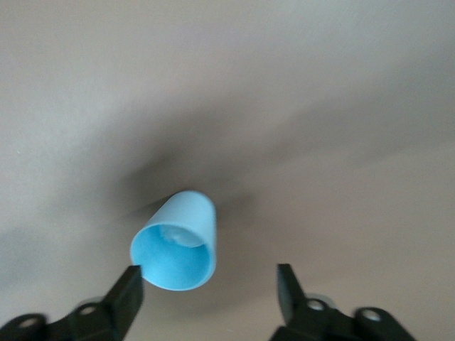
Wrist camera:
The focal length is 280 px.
* **lateral move to align with the blue cup seen at x=173, y=249 (inches):** 2 to the left
* **jaw tips to the blue cup seen at x=173, y=249 forward along the approach axis (inches):** 4
